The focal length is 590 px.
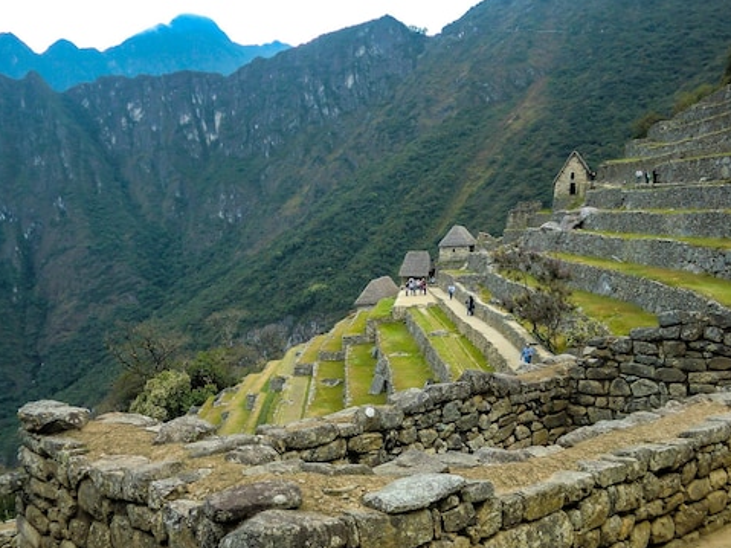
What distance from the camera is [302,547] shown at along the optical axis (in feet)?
9.21

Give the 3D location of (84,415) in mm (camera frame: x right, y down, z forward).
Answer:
(-2797, 1415, 5618)

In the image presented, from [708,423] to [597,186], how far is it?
37.3 m

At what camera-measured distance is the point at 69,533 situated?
4701 millimetres

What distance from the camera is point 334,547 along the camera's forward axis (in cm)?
291

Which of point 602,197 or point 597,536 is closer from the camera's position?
point 597,536

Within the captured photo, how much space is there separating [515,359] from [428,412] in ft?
37.6

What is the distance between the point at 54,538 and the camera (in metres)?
4.95

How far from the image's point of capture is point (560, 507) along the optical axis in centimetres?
400

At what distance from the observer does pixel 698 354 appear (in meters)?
7.93

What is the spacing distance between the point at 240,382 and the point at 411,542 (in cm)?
4121

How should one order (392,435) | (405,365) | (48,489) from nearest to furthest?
(48,489) → (392,435) → (405,365)

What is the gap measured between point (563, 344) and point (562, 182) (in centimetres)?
3965

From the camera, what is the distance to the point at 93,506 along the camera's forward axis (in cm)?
428

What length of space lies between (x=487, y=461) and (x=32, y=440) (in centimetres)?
425

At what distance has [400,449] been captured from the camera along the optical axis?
630 cm

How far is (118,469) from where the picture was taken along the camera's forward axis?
162 inches

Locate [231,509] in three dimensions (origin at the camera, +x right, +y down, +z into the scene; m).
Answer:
(-0.71, 1.25, 3.02)

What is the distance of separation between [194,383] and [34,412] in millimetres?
39763

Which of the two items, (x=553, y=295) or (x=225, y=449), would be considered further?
(x=553, y=295)

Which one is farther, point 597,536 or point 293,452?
point 293,452

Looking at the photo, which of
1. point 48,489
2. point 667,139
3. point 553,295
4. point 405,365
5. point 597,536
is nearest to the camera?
point 597,536

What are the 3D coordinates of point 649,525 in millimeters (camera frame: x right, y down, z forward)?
(2225, 1990, 4719)
